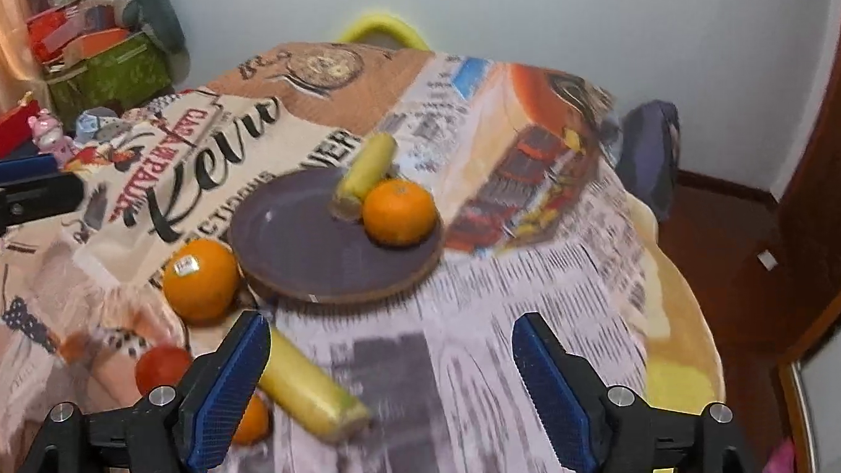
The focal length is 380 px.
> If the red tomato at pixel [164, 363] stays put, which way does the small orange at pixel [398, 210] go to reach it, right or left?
left
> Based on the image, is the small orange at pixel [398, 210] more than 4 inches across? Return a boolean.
false
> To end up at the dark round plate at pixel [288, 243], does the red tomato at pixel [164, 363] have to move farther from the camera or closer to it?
farther
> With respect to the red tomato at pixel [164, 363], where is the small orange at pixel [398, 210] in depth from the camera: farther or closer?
farther
